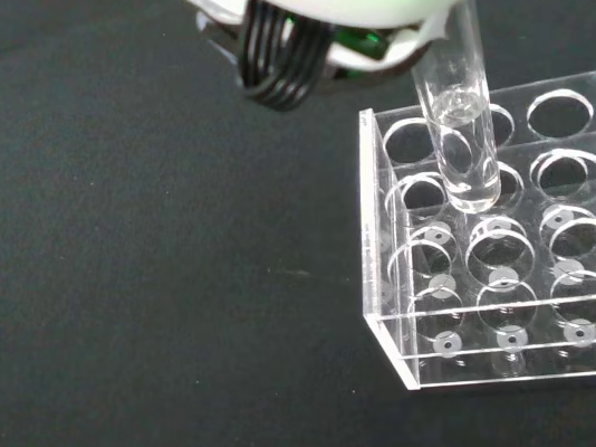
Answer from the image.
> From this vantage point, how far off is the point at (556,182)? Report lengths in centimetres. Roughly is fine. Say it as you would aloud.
Twenty-nine centimetres
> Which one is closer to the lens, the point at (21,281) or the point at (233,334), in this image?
The point at (233,334)
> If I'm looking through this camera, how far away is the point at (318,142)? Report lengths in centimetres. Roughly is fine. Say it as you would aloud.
Thirty-four centimetres
